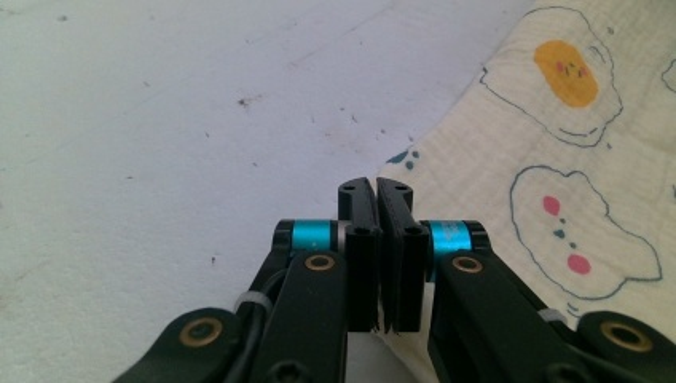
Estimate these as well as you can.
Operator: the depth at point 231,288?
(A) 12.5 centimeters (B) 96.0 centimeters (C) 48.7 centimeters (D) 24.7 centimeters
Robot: A
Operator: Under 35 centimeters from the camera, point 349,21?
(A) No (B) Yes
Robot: B
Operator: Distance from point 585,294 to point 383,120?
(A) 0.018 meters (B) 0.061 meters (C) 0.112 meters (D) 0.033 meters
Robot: C
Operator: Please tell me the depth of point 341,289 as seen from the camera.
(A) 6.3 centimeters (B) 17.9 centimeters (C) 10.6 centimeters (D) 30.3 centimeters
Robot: A
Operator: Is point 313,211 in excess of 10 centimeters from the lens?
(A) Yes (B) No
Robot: A
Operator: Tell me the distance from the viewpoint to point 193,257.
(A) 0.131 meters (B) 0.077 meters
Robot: A
